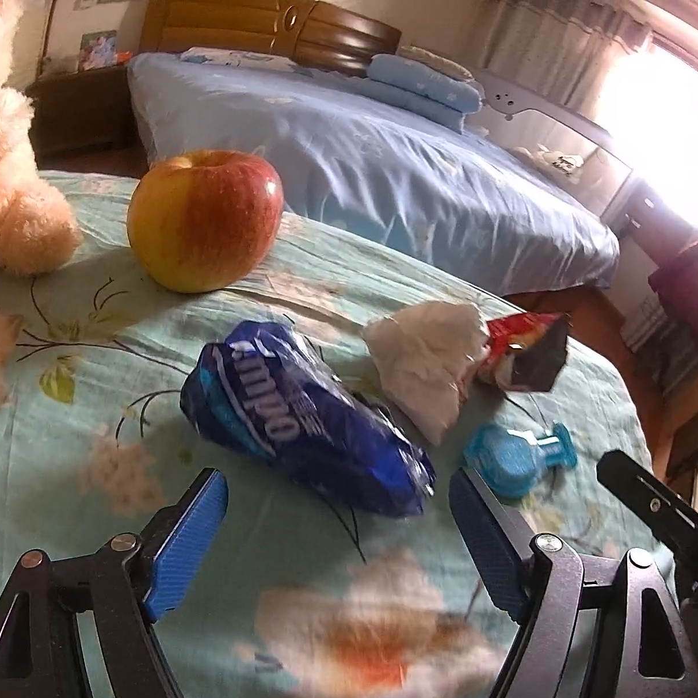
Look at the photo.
Q: How wide is the blue tissue pack at [260, 393], so I know how far to open the claw, in centimetres?
A: 4.2 centimetres
Q: What's the z-distance of the blue tissue pack at [260, 393] from the camera, in centimetres?
A: 12.6 centimetres
